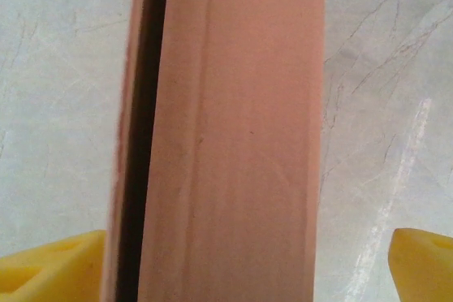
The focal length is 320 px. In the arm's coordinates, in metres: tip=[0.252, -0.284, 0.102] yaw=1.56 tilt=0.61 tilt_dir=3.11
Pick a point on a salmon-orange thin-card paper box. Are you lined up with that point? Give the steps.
Salmon-orange thin-card paper box: pixel (230, 230)
Spot straight below the gripper: (253, 246)
Offset right in the picture: about -0.005 m
Offset up in the picture: about 0.008 m
Picture right, in the arm's axes = (cos(yaw), sin(yaw)) = (cos(1.56), sin(1.56)) = (0.011, 1.000)
Picture up, in the arm's axes = (-sin(yaw), cos(yaw)) = (-1.000, 0.011)
Move = offset right * picture right + offset up * picture up = -0.005 * (0.011, 1.000) + 0.008 * (-1.000, 0.011) = (-0.008, -0.005) m
Target = tip + move = (0.252, -0.284) + (-0.008, -0.005) = (0.244, -0.289) m
Distance to move = sqrt((-0.008)^2 + (-0.005)^2) = 0.009 m
Lined up (within 0.02 m)? 0.009 < 0.02, so yes
